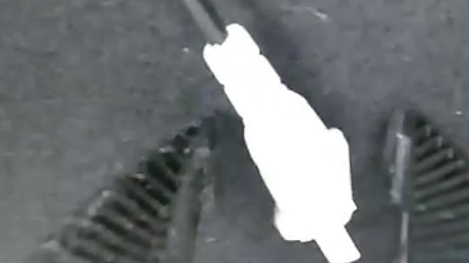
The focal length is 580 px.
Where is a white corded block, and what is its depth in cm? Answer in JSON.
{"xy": [300, 156], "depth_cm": 11.2}
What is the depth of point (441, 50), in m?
0.114
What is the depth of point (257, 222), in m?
0.132
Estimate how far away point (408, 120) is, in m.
0.117
